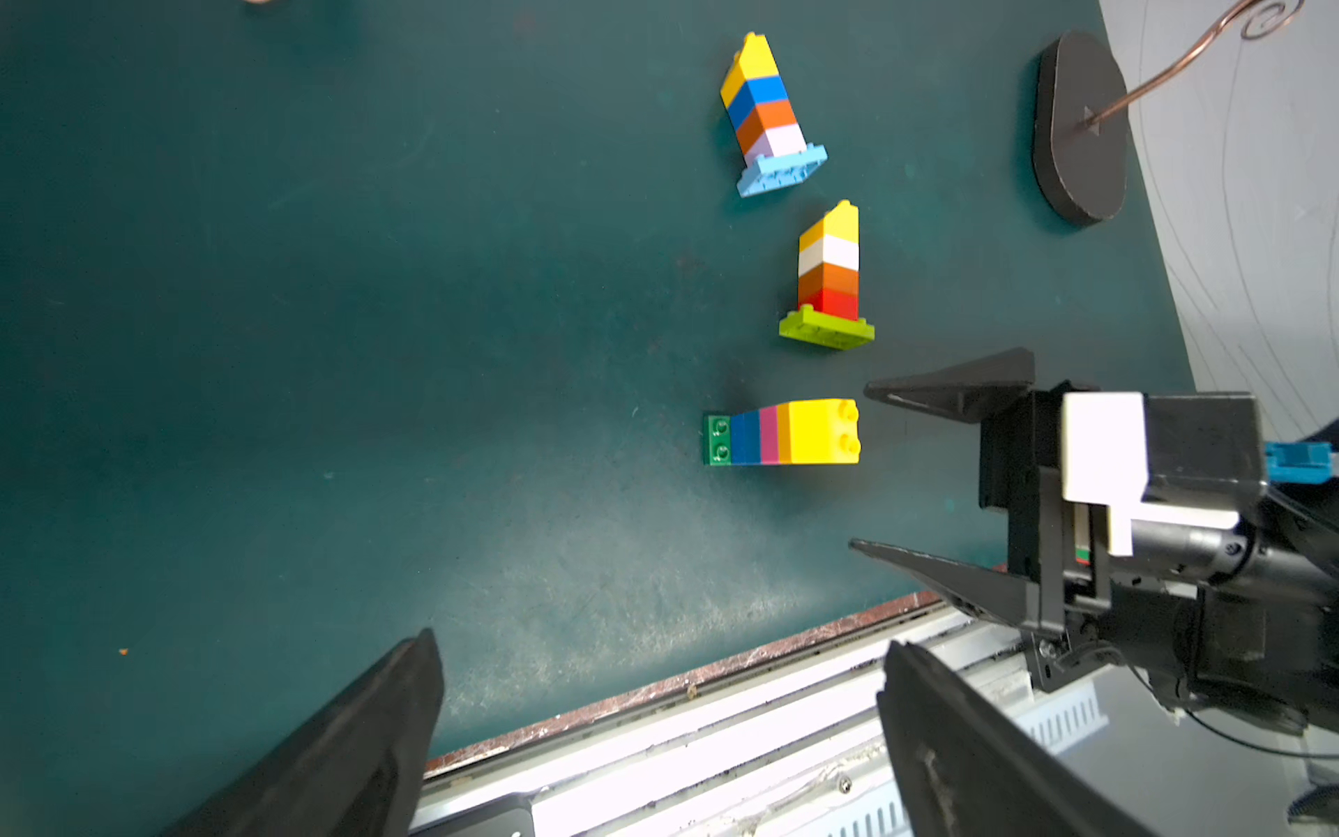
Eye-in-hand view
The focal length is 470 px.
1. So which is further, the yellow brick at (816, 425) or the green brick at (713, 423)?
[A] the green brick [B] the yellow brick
[A]
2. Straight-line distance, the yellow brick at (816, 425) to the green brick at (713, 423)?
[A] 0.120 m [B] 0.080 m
[B]
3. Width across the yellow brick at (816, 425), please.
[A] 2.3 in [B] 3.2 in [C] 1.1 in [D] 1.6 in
[D]
